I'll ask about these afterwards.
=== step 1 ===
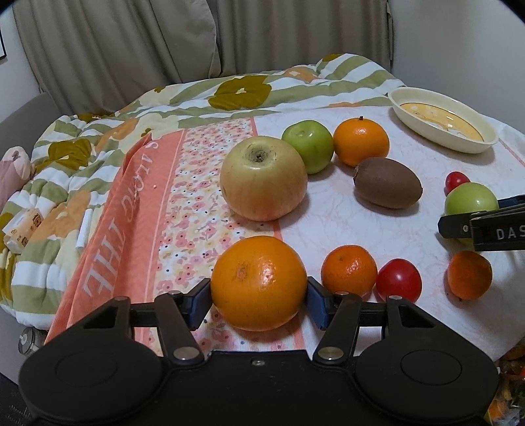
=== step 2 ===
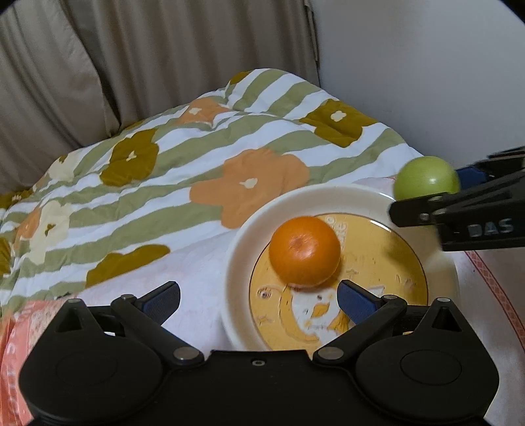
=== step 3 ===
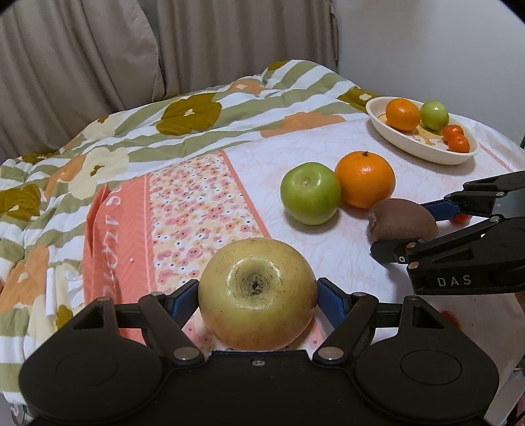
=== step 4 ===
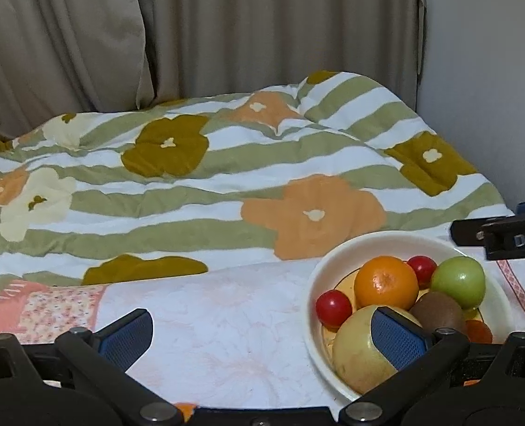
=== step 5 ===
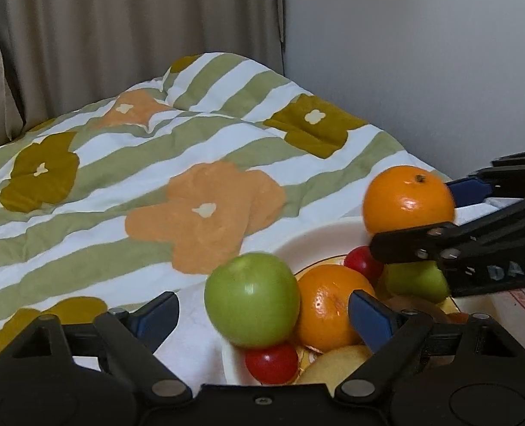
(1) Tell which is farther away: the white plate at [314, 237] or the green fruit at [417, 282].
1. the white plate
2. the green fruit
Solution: 1
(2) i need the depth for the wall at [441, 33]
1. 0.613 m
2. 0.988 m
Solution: 1
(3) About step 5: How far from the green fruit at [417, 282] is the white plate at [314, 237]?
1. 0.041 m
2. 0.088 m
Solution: 2
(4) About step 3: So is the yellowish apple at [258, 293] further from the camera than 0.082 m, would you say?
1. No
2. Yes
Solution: 2
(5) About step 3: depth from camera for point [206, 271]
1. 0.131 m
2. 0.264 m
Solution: 1
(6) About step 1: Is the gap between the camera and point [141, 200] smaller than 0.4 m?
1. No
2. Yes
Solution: 2
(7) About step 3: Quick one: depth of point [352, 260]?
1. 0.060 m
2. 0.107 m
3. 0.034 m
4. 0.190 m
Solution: 4
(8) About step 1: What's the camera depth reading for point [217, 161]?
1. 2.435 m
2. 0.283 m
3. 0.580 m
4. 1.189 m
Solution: 2
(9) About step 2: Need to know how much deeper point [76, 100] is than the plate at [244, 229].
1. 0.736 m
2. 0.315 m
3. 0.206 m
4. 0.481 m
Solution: 4
